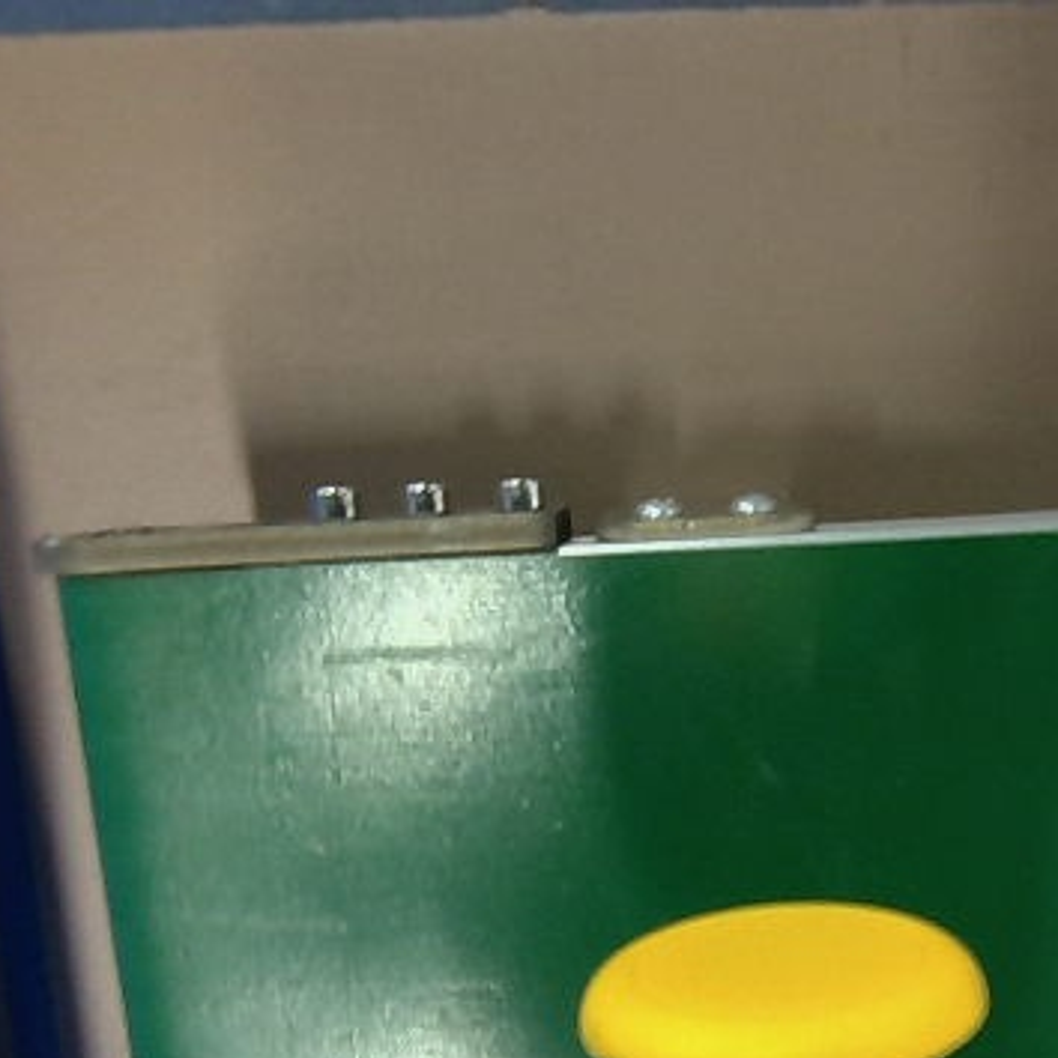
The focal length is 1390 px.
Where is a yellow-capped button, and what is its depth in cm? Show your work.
Position in the image: (799, 1002)
Endpoints: (586, 1045), (981, 977)
Span in pixels = sqrt((981 - 586)**2 + (1045 - 977)**2) = 401 px
Real span ~ 4.3 cm
Distance = focal length * real span / span in pixels = 1390 * 4.3 / 401 = 14.9 cm
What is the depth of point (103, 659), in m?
0.21
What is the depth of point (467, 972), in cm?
22.7
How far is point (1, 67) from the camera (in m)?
0.26
